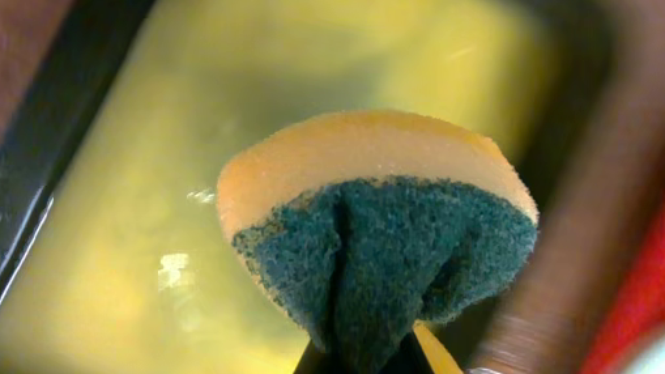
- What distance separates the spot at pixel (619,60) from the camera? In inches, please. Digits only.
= 7.6
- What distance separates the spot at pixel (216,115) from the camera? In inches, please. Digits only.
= 7.0
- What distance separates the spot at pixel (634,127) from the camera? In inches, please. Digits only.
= 7.8
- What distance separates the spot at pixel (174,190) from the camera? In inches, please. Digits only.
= 7.1
